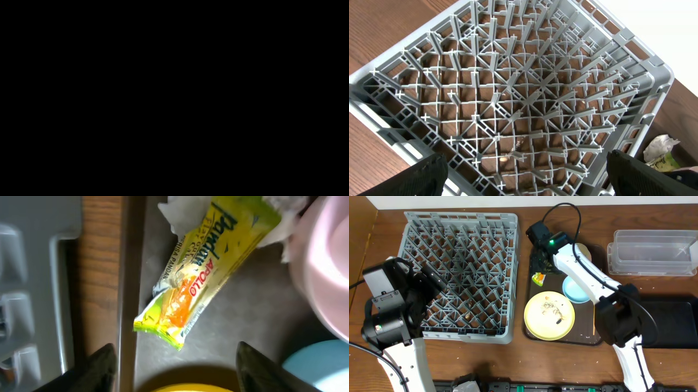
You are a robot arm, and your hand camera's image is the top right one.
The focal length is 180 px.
The 3D distance between the spot at [516, 123] and the grey dish rack at [512, 98] comes to 6 centimetres.
The spot at [569, 84] appears at a camera distance of 44 centimetres.
Measured point to point, the spot at [569, 84] and the spot at [605, 13] are 19 centimetres apart.
The camera sees the spot at [516, 123] at a depth of 40 centimetres.
Measured in 3D, the distance from the spot at [556, 67] to the spot at [397, 67] is 35 centimetres.
The scene depth at the grey dish rack at [512, 98] is 41 centimetres.
